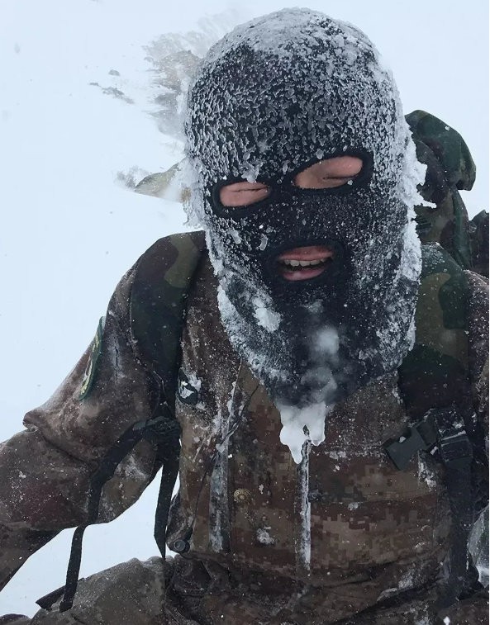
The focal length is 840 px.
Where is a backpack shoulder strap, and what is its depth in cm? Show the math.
Location: (162, 360)
Edge pixels: (69, 608), (185, 234)
Size in pixels = sqrt((185 - 69)^2 + (608 - 234)^2) = 392 px
True size ≈ 44.9 cm
Distance = focal length * true size / size in pixels = 840 * 44.9 / 392 = 96.2 cm
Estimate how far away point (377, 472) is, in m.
0.890
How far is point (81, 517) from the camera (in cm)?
103.2
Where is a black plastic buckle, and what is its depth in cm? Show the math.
Location: (410, 444)
Edge pixels: (390, 459), (431, 428)
Size in pixels = sqrt((431 - 390)^2 + (459 - 428)^2) = 51 px
True size ≈ 5.3 cm
Distance = focal length * true size / size in pixels = 840 * 5.3 / 51 = 87.3 cm
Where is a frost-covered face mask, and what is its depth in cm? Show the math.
Location: (295, 227)
Edge pixels: (282, 12), (321, 435)
Size in pixels = sqrt((321 - 282)^2 + (435 - 12)^2) = 425 px
True size ≈ 43.4 cm
Distance = focal length * true size / size in pixels = 840 * 43.4 / 425 = 85.8 cm
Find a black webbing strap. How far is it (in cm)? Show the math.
Location: (456, 483)
Edge pixels: (431, 410), (461, 592)
Size in pixels = sqrt((461 - 431)^2 + (592 - 410)^2) = 184 px
True size ≈ 19.0 cm
Distance = focal length * true size / size in pixels = 840 * 19.0 / 184 = 86.7 cm
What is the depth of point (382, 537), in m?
0.897
